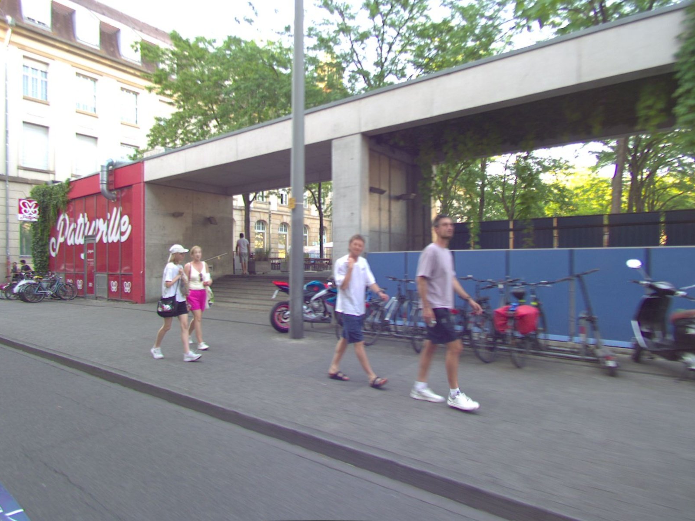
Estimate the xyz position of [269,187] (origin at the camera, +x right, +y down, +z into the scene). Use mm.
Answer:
(-2948, -2671, 16258)

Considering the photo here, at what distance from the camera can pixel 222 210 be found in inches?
693

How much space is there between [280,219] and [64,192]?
1223 inches

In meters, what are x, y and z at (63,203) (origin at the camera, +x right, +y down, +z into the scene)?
(-12.80, -2.47, 18.79)

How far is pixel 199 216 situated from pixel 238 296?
172 inches

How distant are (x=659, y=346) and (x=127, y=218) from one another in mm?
15854

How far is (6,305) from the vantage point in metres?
15.4

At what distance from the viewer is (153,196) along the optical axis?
15120 millimetres

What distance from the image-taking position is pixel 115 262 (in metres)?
16.1

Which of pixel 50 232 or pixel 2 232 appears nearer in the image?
pixel 50 232

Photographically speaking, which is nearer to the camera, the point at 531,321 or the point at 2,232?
the point at 531,321

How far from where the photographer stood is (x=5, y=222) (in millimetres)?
27886

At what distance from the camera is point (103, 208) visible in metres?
16.7

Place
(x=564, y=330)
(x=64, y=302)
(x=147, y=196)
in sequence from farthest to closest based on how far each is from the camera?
(x=64, y=302) > (x=147, y=196) > (x=564, y=330)

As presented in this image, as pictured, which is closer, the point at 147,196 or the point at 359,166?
the point at 359,166

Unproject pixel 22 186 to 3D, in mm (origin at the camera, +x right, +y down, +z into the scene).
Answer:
(-22443, -4982, 28703)

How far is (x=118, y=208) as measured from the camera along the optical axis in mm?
16038

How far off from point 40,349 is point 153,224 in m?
8.29

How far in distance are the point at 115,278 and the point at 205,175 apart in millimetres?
5326

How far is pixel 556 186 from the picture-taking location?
35.2m

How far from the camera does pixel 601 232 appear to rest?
1037cm

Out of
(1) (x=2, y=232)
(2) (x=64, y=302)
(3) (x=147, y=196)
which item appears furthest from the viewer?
(1) (x=2, y=232)

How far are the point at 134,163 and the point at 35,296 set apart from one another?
684 cm
